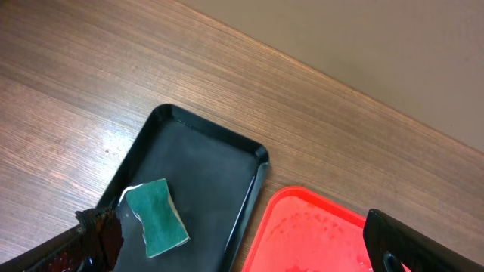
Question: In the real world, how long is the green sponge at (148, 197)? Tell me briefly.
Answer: Looks like 89 millimeters.

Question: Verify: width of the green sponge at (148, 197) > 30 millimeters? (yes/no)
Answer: yes

